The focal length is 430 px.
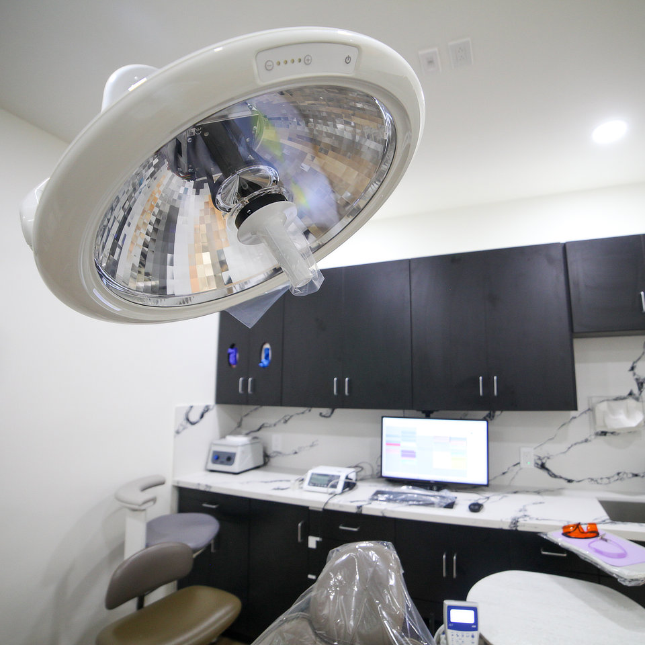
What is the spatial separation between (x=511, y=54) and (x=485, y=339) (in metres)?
1.37

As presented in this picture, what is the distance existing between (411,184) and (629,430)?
6.05 feet

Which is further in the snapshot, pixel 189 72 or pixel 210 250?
pixel 210 250

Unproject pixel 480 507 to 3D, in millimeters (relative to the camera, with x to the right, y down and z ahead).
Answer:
(754, 882, 2041)

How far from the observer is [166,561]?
1.84 m

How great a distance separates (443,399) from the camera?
2.43 metres

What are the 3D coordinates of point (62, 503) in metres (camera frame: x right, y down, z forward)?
(-1.27, 0.89, 2.10)

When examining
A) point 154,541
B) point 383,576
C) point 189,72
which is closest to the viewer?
point 189,72

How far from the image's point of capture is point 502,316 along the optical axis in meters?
2.39

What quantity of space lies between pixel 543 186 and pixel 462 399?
1.40 meters

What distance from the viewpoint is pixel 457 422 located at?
246 cm

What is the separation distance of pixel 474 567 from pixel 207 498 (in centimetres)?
153

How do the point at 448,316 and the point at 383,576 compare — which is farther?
the point at 448,316

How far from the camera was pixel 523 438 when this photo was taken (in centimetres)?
254

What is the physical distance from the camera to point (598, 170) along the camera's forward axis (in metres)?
2.41

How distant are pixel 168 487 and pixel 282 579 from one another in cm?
91

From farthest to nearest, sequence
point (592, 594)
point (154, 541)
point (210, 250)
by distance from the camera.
point (154, 541) → point (592, 594) → point (210, 250)

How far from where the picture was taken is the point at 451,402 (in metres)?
2.42

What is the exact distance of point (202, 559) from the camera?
2580mm

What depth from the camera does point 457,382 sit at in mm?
2420

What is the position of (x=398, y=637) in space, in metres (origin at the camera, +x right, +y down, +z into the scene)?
(0.15, 0.64, 0.87)

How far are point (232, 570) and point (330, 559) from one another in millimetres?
1686

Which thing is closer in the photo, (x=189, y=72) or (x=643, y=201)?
(x=189, y=72)
